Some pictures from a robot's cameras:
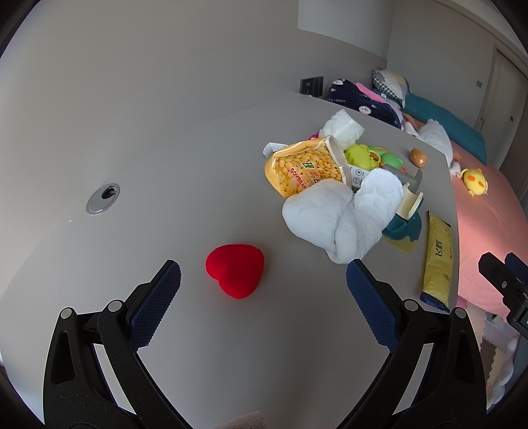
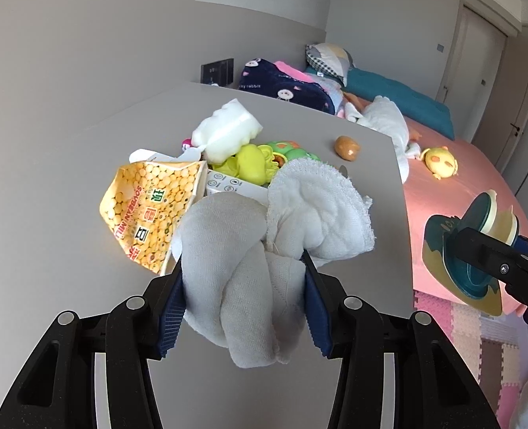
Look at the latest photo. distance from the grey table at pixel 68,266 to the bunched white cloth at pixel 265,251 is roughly 175 mm
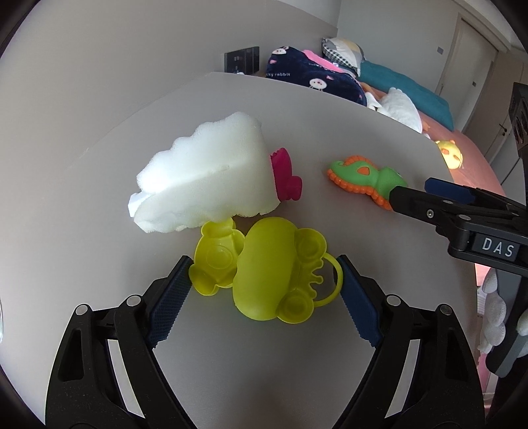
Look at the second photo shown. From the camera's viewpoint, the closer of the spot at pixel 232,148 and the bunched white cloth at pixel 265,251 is the bunched white cloth at pixel 265,251.
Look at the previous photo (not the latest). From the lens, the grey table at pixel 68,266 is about 151 mm away.
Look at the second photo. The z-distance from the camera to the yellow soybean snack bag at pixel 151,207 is 168 mm.
